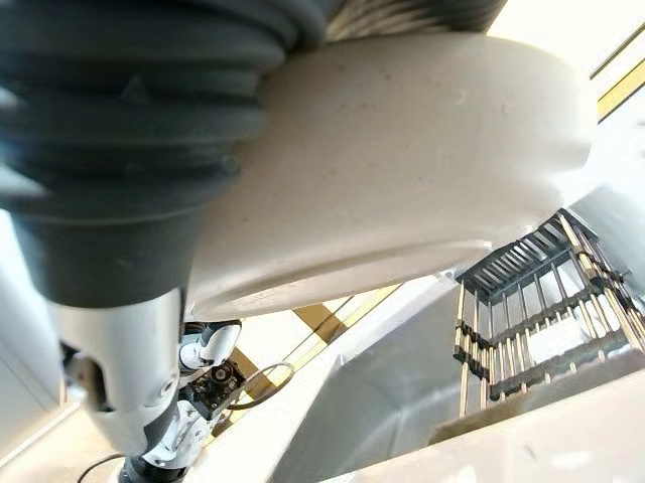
Input: From where the camera is, is point column 83, row 322 the more distant one compared to point column 538, row 184? Write 1 for yes and 0 for no.
Output: 0
Input: Checking: how far is point column 243, row 265 from point column 100, row 304? Tell me briefly.
Output: ~2.3 inches
Input: Could you tell me how far apart point column 441, row 117 and point column 538, row 184 really are? Tell me briefly.
Output: My estimate is 3.1 inches.
Input: Along the viewing direction, how far away is point column 139, row 277? Tell me briefly.
Output: 3.3 inches from the camera.
Input: Okay, how far behind point column 441, row 117 does point column 243, row 265 sit? Tell me briefly.
Output: by 1.4 inches
Input: So which is further, point column 541, row 49 or point column 100, row 304? Tell me briefly.
Output: Point column 541, row 49 is deeper.
